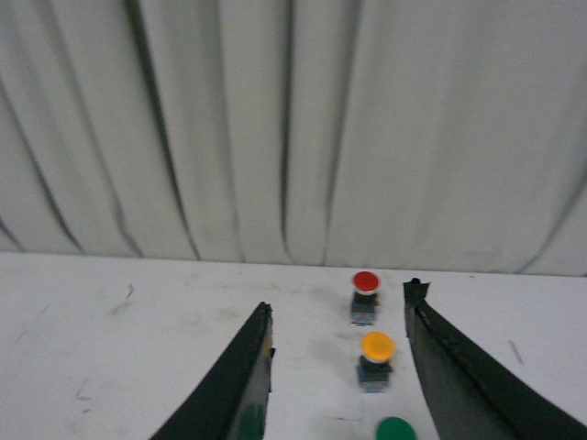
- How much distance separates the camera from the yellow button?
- 40.3 cm.
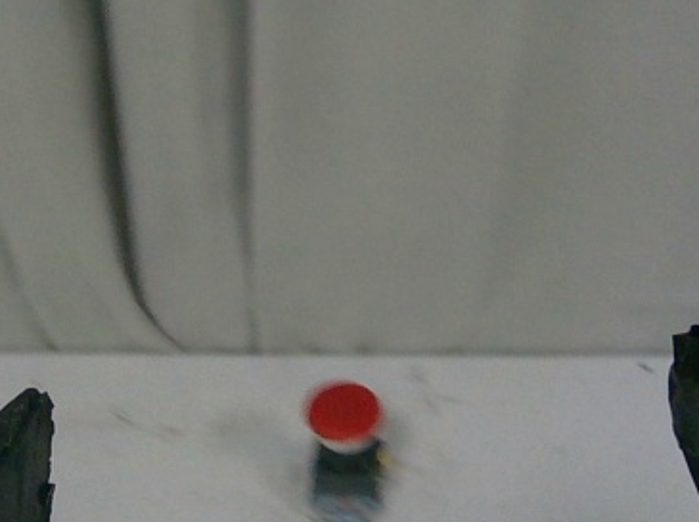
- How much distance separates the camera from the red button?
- 37.1 cm.
